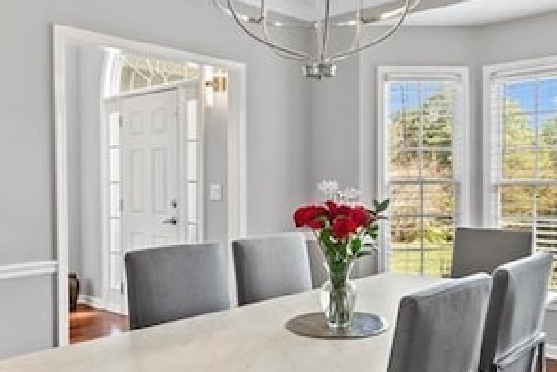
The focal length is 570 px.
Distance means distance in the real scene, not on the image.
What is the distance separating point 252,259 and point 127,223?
10.5 ft

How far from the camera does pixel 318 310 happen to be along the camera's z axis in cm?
240

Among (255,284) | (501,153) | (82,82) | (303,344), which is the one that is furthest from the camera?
(82,82)

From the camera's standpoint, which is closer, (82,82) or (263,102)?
(263,102)

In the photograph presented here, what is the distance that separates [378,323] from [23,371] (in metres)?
1.18

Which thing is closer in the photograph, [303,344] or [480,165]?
[303,344]

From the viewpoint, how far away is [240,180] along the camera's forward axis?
164 inches

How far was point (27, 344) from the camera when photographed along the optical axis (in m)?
3.13

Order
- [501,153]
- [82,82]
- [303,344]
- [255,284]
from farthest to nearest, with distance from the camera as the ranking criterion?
[82,82] → [501,153] → [255,284] → [303,344]

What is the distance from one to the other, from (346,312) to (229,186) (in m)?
2.28

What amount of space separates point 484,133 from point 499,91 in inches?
12.8

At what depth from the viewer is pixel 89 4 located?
3301mm

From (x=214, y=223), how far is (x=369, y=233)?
2648mm

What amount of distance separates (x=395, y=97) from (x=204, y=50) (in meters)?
1.48

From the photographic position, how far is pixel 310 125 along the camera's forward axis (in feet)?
15.2

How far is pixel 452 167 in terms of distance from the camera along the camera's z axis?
4251 mm

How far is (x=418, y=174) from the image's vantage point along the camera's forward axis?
14.1ft

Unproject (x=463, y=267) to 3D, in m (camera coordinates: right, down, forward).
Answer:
(1.01, 0.44, 3.05)

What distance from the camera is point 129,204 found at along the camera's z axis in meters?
5.66

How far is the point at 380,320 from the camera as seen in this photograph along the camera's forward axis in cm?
218

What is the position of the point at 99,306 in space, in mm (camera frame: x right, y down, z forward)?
(-1735, 1184, 5804)

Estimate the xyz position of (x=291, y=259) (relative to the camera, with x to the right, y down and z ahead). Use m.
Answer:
(0.08, 0.37, 2.90)
